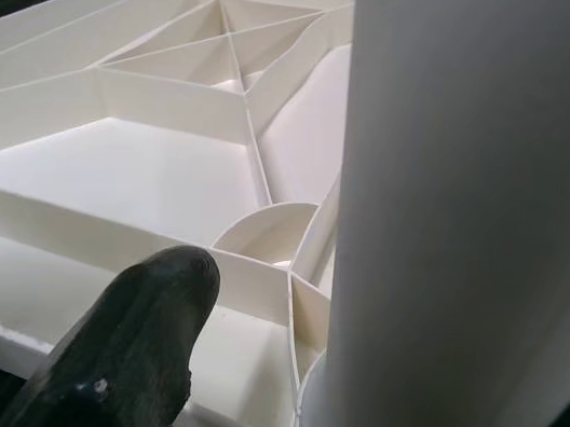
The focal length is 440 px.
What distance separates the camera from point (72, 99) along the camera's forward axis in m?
0.255

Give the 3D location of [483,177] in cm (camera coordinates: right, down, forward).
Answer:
(2.2, -0.4, 4.7)

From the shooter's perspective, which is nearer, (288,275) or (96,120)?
(288,275)

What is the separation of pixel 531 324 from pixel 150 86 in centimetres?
23.5

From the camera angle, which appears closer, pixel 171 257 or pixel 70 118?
pixel 171 257

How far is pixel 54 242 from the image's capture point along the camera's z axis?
181 millimetres

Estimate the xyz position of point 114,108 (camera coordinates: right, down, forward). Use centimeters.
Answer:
(-10.1, -6.3, 26.3)

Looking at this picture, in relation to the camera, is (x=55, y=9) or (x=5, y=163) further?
(x=55, y=9)

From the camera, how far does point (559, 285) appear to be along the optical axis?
53 millimetres

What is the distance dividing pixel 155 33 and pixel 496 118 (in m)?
0.323

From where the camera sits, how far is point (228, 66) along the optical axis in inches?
11.73

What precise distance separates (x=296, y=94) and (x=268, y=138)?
0.057 m

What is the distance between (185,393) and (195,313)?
0.015 m

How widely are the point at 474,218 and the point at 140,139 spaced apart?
228mm

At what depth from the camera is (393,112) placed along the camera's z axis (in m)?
0.051

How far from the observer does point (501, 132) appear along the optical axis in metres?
0.045

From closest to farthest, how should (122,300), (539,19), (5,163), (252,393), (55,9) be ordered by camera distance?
(539,19) < (122,300) < (252,393) < (5,163) < (55,9)

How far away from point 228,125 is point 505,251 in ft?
0.656

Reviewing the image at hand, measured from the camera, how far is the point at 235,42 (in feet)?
0.990

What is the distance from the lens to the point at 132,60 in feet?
0.885

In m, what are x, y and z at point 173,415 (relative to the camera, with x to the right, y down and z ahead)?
(-0.020, 0.036, 0.078)

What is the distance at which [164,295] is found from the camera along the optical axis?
7.2cm

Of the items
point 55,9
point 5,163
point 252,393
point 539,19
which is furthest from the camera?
point 55,9
